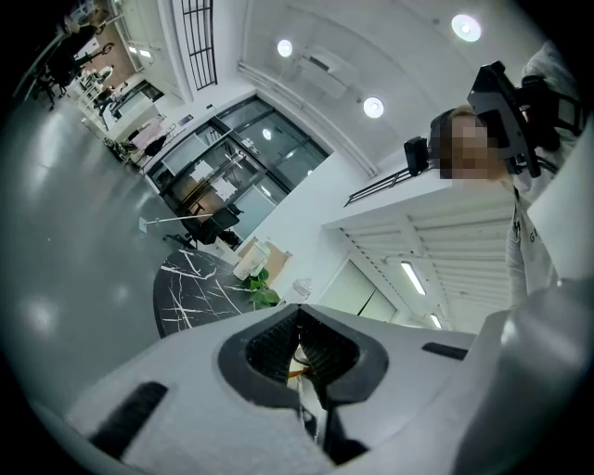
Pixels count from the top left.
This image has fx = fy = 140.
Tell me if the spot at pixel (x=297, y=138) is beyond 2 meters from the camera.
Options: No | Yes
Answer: Yes
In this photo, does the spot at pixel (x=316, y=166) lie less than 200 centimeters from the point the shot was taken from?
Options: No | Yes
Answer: No
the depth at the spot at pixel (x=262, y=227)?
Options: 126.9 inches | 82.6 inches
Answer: 126.9 inches
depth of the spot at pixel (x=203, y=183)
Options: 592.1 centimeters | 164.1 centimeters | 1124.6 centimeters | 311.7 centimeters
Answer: 311.7 centimeters
